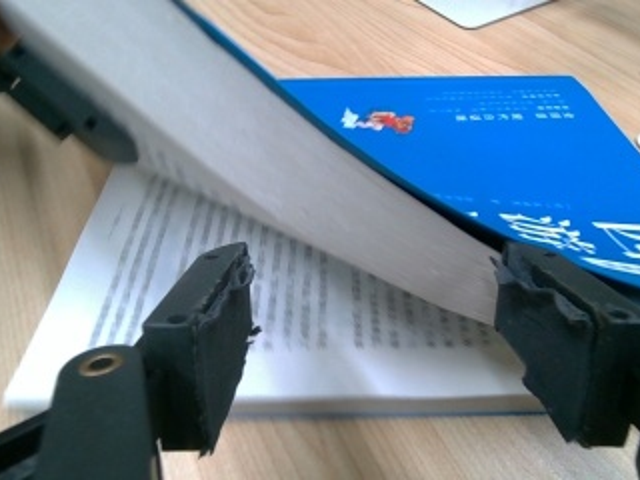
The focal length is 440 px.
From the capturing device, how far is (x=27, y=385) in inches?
6.59

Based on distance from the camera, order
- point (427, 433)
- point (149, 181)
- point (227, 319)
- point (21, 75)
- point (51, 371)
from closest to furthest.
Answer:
point (227, 319)
point (21, 75)
point (427, 433)
point (51, 371)
point (149, 181)

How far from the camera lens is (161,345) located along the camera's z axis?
0.219 feet

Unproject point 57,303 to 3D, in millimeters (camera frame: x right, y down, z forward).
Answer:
(-112, 27, 190)

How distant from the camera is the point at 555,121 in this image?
0.661ft

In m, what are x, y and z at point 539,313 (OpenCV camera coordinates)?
(0.042, 0.014, 0.081)

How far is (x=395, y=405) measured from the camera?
0.156m

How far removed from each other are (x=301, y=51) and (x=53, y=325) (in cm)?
23.2

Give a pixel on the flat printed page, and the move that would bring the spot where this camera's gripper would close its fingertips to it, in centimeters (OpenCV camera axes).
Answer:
(315, 309), offset (-1.5, 2.2, 6.9)

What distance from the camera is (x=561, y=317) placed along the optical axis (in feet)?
0.240

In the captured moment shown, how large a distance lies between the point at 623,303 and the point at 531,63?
27.1 centimetres

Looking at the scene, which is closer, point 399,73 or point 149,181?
point 149,181

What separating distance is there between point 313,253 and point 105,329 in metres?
0.092

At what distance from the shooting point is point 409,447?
5.79 inches

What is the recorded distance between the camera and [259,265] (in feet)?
0.645

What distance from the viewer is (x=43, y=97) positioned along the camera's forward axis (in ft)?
0.420

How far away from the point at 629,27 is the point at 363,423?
1.150 feet

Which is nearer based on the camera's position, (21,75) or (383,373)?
(21,75)
